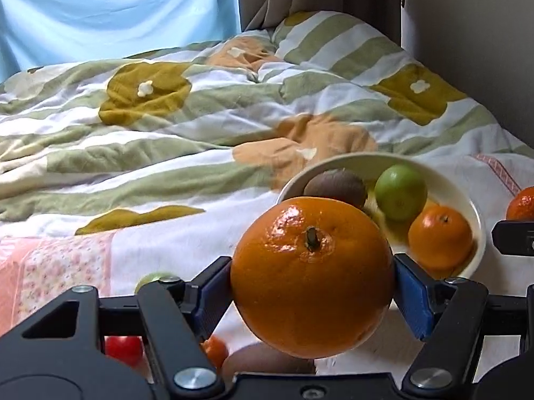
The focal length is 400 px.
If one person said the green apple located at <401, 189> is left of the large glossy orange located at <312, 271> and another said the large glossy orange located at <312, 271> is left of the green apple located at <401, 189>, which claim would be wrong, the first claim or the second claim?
the first claim

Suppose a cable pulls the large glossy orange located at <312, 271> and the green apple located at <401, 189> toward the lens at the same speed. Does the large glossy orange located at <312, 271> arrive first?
yes

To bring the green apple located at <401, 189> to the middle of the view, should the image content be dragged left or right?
left

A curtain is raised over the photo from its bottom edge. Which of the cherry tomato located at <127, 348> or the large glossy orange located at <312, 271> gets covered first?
the cherry tomato

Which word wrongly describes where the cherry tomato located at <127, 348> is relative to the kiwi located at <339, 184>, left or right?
right

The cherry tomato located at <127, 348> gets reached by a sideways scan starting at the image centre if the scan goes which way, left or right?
left

